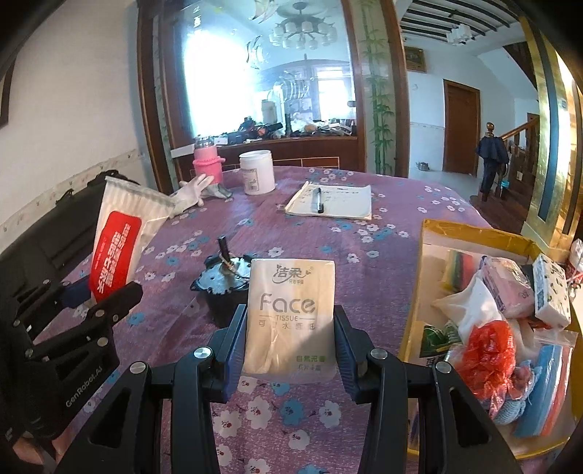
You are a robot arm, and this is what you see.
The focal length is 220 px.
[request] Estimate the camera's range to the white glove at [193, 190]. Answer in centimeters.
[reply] It's about 51.9 centimeters away.
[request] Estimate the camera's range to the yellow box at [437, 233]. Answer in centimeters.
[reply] It's about 29.2 centimeters away.
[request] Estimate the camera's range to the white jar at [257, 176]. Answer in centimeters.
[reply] It's about 53.9 centimeters away.
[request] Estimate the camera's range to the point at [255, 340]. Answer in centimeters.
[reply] It's about 10.0 centimeters away.
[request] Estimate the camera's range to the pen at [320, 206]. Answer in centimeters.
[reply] It's about 44.5 centimeters away.
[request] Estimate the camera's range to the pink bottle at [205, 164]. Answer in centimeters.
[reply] It's about 55.9 centimeters away.
